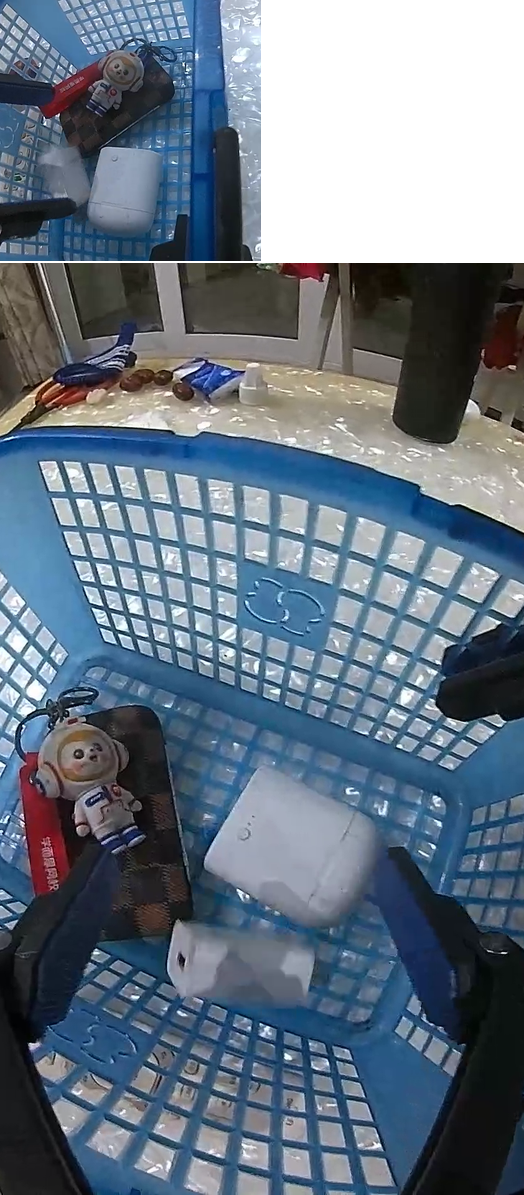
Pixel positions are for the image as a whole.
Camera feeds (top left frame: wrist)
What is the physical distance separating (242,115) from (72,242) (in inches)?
7.33

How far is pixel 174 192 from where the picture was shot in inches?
7.93

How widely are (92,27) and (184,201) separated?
187 millimetres

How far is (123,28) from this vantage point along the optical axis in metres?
0.255

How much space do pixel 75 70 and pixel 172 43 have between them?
0.108 metres

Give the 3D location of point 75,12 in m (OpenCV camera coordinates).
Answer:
(-0.059, -0.113, 0.237)

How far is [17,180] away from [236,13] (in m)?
0.273

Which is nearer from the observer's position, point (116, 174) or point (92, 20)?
point (116, 174)

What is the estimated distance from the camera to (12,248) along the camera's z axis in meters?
0.182

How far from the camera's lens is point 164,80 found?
0.716 feet

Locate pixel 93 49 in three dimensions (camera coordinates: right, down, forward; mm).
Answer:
(-43, -87, 279)

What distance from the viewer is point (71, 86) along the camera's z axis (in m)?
0.222

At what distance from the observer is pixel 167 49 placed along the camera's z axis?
25.7 centimetres

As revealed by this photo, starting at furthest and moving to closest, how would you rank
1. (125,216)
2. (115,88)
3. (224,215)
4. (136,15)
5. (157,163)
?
1. (136,15)
2. (115,88)
3. (157,163)
4. (125,216)
5. (224,215)

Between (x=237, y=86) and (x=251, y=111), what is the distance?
0.096 ft

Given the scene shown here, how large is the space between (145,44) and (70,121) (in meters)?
0.096

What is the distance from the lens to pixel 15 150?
0.660ft

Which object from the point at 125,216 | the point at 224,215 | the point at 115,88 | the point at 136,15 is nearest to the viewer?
the point at 224,215

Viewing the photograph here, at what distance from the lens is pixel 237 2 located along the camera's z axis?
267mm

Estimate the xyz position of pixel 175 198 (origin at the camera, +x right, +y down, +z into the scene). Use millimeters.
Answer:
(34, 53, 199)

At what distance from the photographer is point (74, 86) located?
22.3 centimetres

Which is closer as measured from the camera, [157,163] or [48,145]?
[157,163]

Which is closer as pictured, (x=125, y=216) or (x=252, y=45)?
(x=125, y=216)
